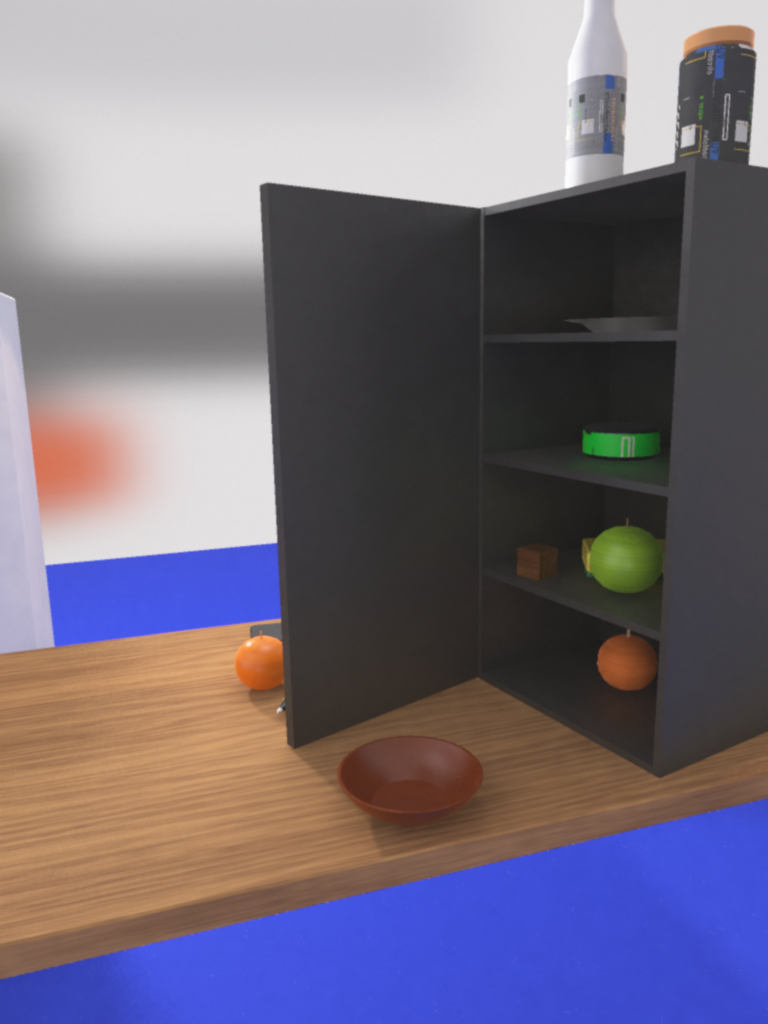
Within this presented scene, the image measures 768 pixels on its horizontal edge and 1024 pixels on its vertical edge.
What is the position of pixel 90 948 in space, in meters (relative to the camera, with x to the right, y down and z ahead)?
(-0.223, 0.332, 0.609)

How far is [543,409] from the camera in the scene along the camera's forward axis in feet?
3.288

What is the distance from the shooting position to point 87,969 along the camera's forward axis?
1.786 meters

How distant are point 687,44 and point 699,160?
0.161 m

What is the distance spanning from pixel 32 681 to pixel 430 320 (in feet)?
2.261

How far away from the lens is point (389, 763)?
798mm

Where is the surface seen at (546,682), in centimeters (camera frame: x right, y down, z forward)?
(20.1, 21.1, 99.3)

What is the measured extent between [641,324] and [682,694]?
378mm

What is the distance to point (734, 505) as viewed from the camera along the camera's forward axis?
0.777 m

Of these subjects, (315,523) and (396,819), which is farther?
(315,523)

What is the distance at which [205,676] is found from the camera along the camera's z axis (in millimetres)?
1053

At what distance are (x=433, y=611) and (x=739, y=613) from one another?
0.335 meters

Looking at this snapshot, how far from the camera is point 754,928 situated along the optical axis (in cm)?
186.8

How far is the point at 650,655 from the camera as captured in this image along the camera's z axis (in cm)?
94.4

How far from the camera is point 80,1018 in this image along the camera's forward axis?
5.434 feet

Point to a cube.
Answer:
(537,561)

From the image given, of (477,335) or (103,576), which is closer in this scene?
(477,335)

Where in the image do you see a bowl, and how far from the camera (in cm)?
(410, 779), 78.9 cm

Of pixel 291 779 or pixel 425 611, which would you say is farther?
pixel 425 611
